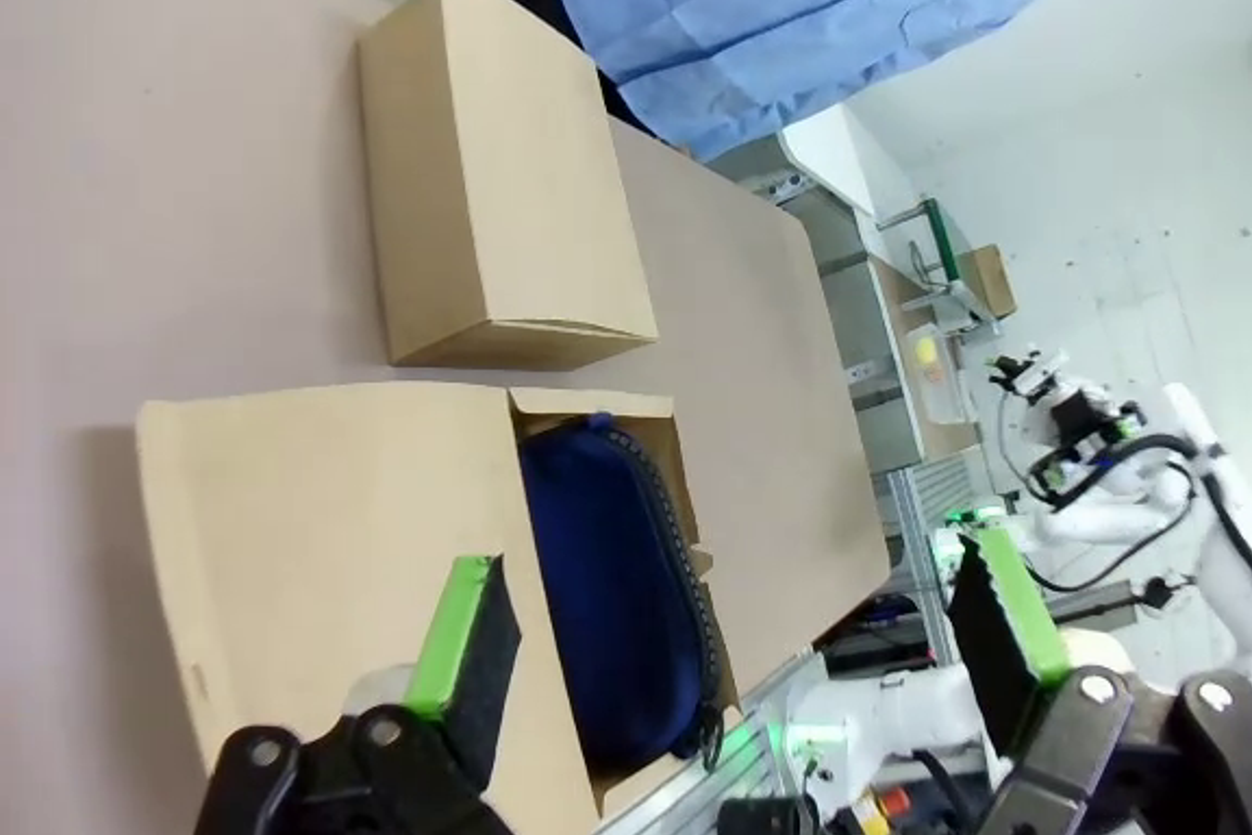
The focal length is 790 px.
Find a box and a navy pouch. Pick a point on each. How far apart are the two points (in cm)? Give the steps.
Box: pixel (509, 266), depth ≈ 44.0 cm
Navy pouch: pixel (624, 596), depth ≈ 45.1 cm
Offset in the image plane ≈ 20.4 cm
Depth offset = 45.1 − 44.0 = 1.1 cm
Distance = √(offset in the image plane² + depth offset²) = √(20.4² + 1.1²) = 20.4 cm
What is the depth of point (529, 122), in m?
0.496
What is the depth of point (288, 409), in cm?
30.6
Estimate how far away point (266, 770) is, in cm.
8.0
